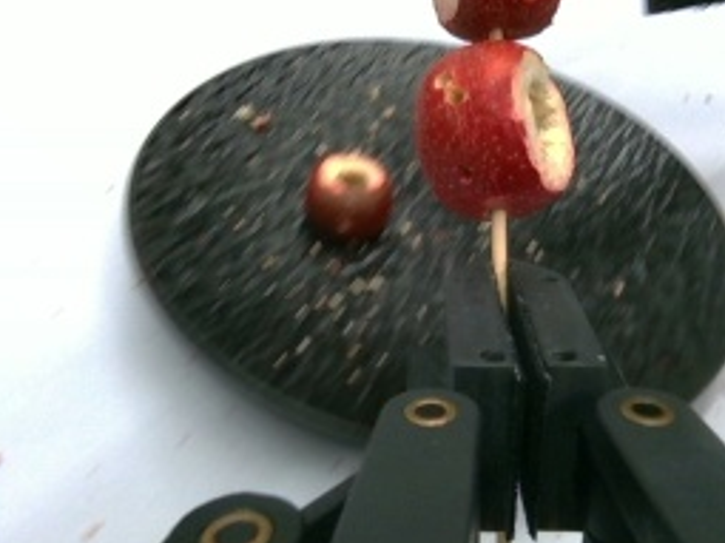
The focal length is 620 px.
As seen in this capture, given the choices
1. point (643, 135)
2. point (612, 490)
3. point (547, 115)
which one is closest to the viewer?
point (612, 490)

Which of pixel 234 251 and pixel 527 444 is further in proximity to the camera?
pixel 234 251

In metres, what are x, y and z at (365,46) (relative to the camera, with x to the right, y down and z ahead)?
(0.002, -0.101, 0.279)

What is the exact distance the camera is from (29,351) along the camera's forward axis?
0.598ft

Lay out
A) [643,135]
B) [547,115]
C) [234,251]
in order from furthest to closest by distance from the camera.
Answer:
[643,135] → [234,251] → [547,115]

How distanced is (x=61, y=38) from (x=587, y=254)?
0.836 feet

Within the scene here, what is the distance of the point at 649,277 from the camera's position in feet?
0.672

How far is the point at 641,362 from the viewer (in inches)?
6.87

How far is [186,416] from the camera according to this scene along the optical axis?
0.563ft

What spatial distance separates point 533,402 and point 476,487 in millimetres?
21

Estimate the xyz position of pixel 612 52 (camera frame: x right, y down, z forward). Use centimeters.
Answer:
(15.1, -13.2, 35.7)

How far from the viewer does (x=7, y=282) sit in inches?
7.81

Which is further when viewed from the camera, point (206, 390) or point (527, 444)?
point (206, 390)

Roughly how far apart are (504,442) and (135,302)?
0.149m

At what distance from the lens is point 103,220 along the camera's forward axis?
22.0 centimetres

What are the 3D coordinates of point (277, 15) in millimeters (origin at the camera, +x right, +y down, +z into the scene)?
(-45, -138, 341)

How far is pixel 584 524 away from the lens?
7.4 centimetres

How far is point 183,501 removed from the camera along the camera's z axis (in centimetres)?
15.6

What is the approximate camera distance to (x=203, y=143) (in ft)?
0.735

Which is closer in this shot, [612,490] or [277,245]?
[612,490]

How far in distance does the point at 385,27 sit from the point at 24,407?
0.877 feet

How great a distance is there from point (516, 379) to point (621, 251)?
159 millimetres
